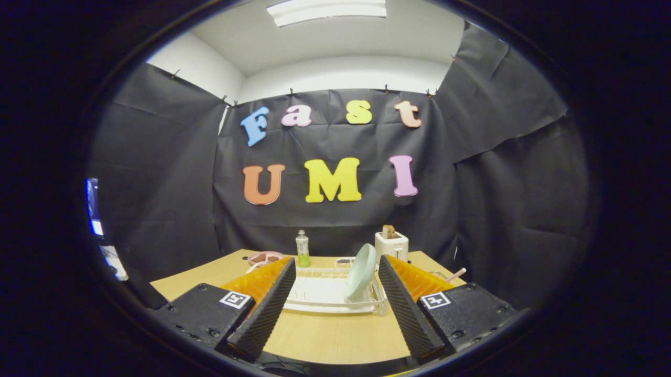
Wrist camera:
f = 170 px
Question: Tell me which of the pink bowl at column 264, row 257 and the white dish rack at column 320, row 293 sits nearer to the lens.
Answer: white dish rack

Question: Tell me which of the white toaster at column 391, row 244 and the spot at column 270, row 146 sits nearer to the lens.
Answer: white toaster at column 391, row 244

Question: Tell me which of the spot at column 422, row 192 and the spot at column 483, row 195 sits nearer to the lens.
Answer: spot at column 483, row 195

Question: Please tell me the depth of the spot at column 274, row 157 as seen from the camera. Give it in centimetres.
Answer: 109.0

Question: what is distance between the white toaster at column 391, row 244 and the spot at column 197, row 162
Give it in centimetres.
Answer: 136.1

